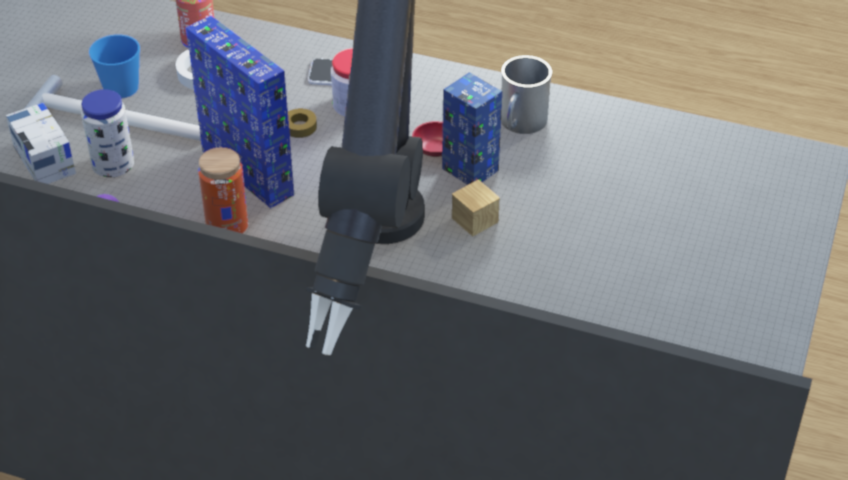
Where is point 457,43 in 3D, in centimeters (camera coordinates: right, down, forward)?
(8.7, -51.2, 393.7)

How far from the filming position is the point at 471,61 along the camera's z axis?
3.882 metres

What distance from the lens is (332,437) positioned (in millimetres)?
2488

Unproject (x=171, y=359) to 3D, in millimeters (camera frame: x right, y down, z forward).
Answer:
(-417, 197, 2496)

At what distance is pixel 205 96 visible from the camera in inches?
98.65

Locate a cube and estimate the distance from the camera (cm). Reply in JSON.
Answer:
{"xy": [475, 208], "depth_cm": 244.1}

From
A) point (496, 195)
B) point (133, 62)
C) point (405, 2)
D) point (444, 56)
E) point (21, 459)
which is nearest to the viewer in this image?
point (405, 2)

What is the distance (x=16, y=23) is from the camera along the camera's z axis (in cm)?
289.2

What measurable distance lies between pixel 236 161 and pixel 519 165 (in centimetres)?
50.8

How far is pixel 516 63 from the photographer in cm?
265.0

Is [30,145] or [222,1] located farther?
[222,1]

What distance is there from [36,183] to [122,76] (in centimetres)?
41.4

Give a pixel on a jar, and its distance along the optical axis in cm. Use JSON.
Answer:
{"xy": [223, 190], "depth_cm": 238.6}

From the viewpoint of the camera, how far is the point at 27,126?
100.84 inches

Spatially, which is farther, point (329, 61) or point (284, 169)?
point (329, 61)

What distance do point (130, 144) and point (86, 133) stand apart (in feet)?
0.262

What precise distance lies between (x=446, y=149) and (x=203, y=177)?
16.71 inches

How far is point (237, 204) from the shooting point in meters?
2.420

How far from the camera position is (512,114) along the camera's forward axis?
2637 mm
